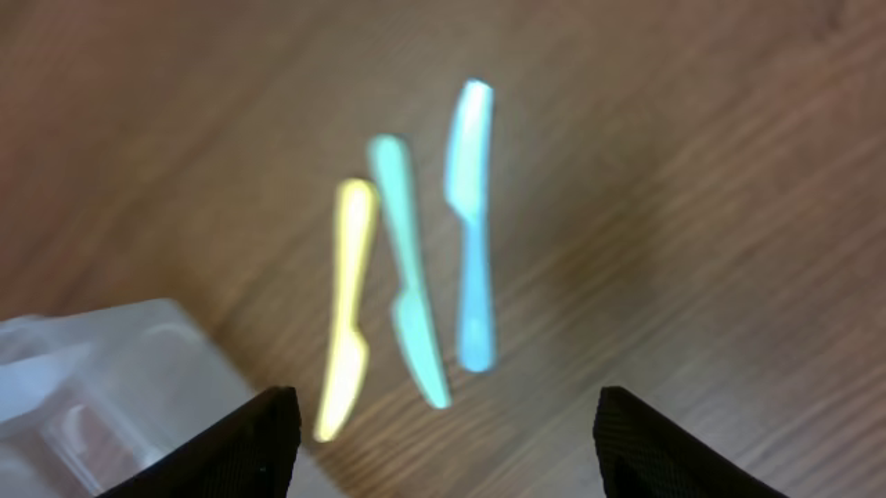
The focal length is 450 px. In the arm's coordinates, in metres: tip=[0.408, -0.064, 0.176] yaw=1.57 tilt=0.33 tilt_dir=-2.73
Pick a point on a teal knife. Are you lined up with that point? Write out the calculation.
Teal knife: pixel (389, 152)
Spot straight below the gripper: (481, 266)
Offset right in the picture ~ -0.058 m
Offset up in the picture ~ 0.069 m
Picture right, in the arm's axes = (cos(yaw), sin(yaw)) = (cos(1.57), sin(1.57)) = (0.001, 1.000)
Picture up, in the arm's axes = (-sin(yaw), cos(yaw)) = (-1.000, 0.001)
Move = offset right * picture right + offset up * picture up = -0.058 * (0.001, 1.000) + 0.069 * (-1.000, 0.001) = (-0.069, -0.058) m
New position = tip + move = (0.408, -0.064) + (-0.069, -0.058) = (0.339, -0.122) m
Distance to move = sqrt((-0.069)**2 + (-0.058)**2) = 0.090 m
Lined up (within 0.02 m)? 0.090 >= 0.02, so no
